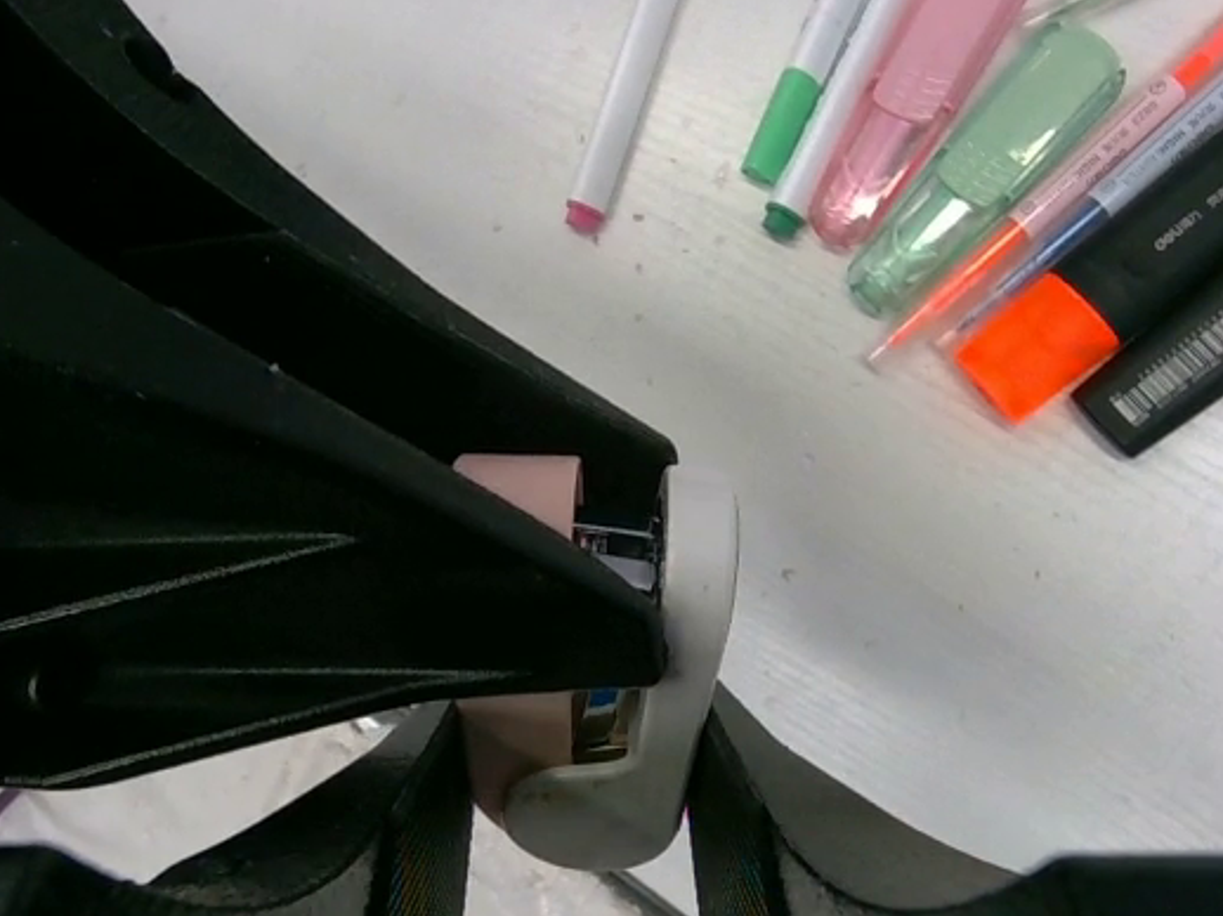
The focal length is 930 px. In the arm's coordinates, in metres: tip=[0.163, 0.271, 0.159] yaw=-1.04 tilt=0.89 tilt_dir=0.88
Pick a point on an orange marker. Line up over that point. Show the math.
Orange marker: at (1051, 194)
Spot straight below the gripper: (773, 596)
Gap right in the picture: about 0.075 m
Gap up in the picture: about 0.112 m
Picture right, in the arm's axes = (cos(yaw), sin(yaw)) = (cos(-1.04), sin(-1.04)) = (0.506, -0.862)
Picture up, in the arm's axes = (-sin(yaw), cos(yaw)) = (0.862, 0.506)
Move = gap right * picture right + gap up * picture up = 0.075 * (0.506, -0.862) + 0.112 * (0.862, 0.506) = (0.134, -0.008) m
New position = tip + move = (0.163, 0.271) + (0.134, -0.008) = (0.297, 0.263) m
Distance to move = sqrt(0.134^2 + (-0.008)^2) = 0.134 m
Lined up before moving (within 0.02 m)? 0.134 >= 0.02, so no
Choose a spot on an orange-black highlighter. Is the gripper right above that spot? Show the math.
Orange-black highlighter: at (1210, 206)
Spot straight below the gripper: (773, 596)
Gap right in the picture: about 0.110 m
Gap up in the picture: about 0.102 m
Picture right, in the arm's axes = (cos(yaw), sin(yaw)) = (cos(-1.04), sin(-1.04)) = (0.506, -0.862)
Picture up, in the arm's axes = (-sin(yaw), cos(yaw)) = (0.862, 0.506)
Move = gap right * picture right + gap up * picture up = 0.110 * (0.506, -0.862) + 0.102 * (0.862, 0.506) = (0.144, -0.043) m
New position = tip + move = (0.163, 0.271) + (0.144, -0.043) = (0.307, 0.228) m
Distance to move = sqrt(0.144^2 + (-0.043)^2) = 0.150 m
Lined up (within 0.02 m)? 0.150 >= 0.02, so no
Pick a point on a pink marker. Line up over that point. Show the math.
Pink marker: at (945, 46)
Spot straight below the gripper: (773, 596)
Gap right in the picture: about 0.047 m
Gap up in the picture: about 0.152 m
Picture right, in the arm's axes = (cos(yaw), sin(yaw)) = (cos(-1.04), sin(-1.04)) = (0.506, -0.862)
Picture up, in the arm's axes = (-sin(yaw), cos(yaw)) = (0.862, 0.506)
Move = gap right * picture right + gap up * picture up = 0.047 * (0.506, -0.862) + 0.152 * (0.862, 0.506) = (0.155, 0.036) m
New position = tip + move = (0.163, 0.271) + (0.155, 0.036) = (0.318, 0.307) m
Distance to move = sqrt(0.155^2 + 0.036^2) = 0.159 m
Lined up before moving (within 0.02 m)? 0.159 >= 0.02, so no
